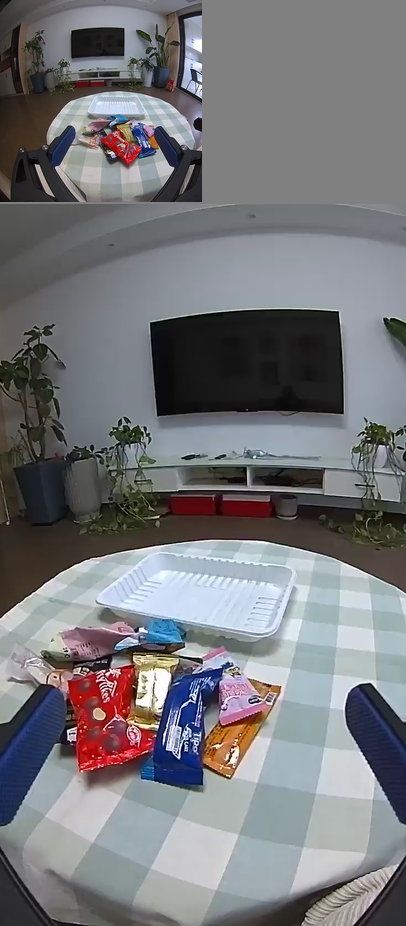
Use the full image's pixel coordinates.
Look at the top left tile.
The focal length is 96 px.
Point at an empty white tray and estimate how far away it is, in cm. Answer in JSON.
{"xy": [116, 106], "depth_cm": 55.0}
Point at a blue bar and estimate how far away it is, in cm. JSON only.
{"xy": [143, 140], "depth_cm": 28.3}
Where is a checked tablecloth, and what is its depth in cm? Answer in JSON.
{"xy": [102, 174], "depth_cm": 20.4}
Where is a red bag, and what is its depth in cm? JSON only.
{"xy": [122, 146], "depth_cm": 25.6}
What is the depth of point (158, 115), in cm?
46.5
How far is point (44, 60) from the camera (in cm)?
200.8
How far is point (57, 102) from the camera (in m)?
1.59
